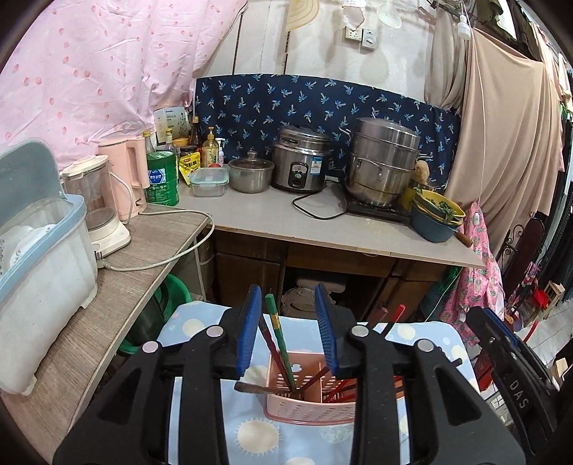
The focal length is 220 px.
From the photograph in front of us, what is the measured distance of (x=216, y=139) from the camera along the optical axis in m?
1.02

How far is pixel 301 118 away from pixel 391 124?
0.47 metres

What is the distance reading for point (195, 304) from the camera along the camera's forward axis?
433 mm

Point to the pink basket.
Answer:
(308, 401)

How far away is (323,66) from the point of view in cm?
91.3

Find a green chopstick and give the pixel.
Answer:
(276, 322)

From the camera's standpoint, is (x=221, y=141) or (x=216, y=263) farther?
(x=221, y=141)

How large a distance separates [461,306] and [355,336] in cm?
104.7

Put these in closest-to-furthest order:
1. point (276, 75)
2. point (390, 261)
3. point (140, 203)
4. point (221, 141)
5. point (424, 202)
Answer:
point (140, 203)
point (424, 202)
point (390, 261)
point (276, 75)
point (221, 141)

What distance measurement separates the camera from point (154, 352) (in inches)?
2.40

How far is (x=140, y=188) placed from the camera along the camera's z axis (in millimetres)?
527

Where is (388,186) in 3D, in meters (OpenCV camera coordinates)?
(0.381, -0.170, 0.755)

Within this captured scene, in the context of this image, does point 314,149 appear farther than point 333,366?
Yes

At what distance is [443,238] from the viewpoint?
0.70m

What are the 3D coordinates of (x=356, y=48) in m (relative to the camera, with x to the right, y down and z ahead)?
(0.374, -0.985, 0.831)

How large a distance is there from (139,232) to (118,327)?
0.31 metres

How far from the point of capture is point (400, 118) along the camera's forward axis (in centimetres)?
90.6

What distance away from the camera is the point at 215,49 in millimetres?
869

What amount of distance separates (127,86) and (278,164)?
2.262ft
